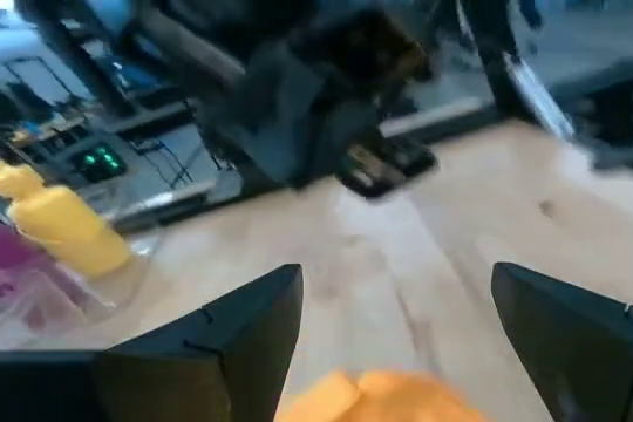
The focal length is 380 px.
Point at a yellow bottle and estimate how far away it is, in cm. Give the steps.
Location: (56, 220)
Opposite edges: (36, 241), (72, 191)
Span in pixels = √((72 − 36)² + (241 − 191)²) = 62 px
Real span ≈ 7.6 cm
Depth = focal length × real span / span in pixels = 380 × 7.6 / 62 = 46.6 cm
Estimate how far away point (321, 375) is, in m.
0.277
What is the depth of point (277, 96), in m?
0.207
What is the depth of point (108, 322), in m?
0.447
